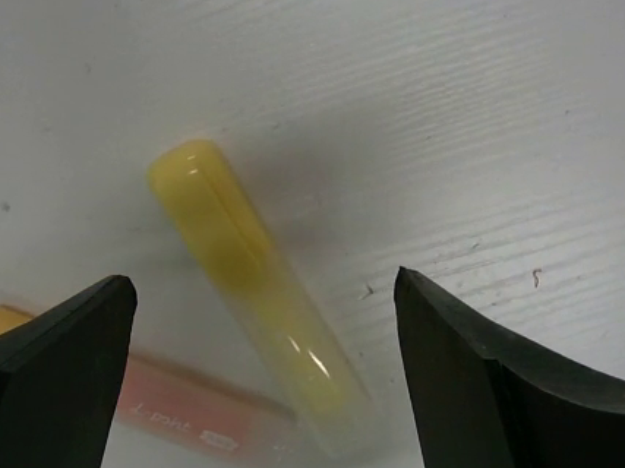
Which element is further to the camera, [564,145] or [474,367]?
[564,145]

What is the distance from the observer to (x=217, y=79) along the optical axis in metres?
0.172

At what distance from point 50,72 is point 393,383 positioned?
15.2cm

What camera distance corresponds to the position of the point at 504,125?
0.176 m

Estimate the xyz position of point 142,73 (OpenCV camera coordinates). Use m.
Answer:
(-0.051, -0.048, 0.171)

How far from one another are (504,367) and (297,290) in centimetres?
10.9

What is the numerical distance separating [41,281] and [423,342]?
137 mm

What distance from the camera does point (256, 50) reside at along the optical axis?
0.554 ft

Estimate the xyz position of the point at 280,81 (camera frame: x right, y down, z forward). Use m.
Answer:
(-0.010, -0.046, 0.172)

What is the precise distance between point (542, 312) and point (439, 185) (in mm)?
57

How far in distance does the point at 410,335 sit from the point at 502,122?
7.9cm

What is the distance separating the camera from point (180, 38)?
16.8cm

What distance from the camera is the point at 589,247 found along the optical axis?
189 millimetres

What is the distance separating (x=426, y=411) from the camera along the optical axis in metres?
0.120

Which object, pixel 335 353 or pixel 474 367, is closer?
pixel 474 367

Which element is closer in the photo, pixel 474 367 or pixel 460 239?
pixel 474 367

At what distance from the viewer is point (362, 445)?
0.704 feet

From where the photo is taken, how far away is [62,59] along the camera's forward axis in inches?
6.66

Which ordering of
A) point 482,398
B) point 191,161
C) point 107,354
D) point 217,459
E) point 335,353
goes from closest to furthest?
1. point 482,398
2. point 107,354
3. point 191,161
4. point 335,353
5. point 217,459

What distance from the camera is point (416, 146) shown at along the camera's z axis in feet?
0.584

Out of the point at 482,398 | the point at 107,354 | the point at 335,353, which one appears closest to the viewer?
the point at 482,398

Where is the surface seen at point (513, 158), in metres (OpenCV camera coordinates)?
(0.061, -0.023, 0.179)
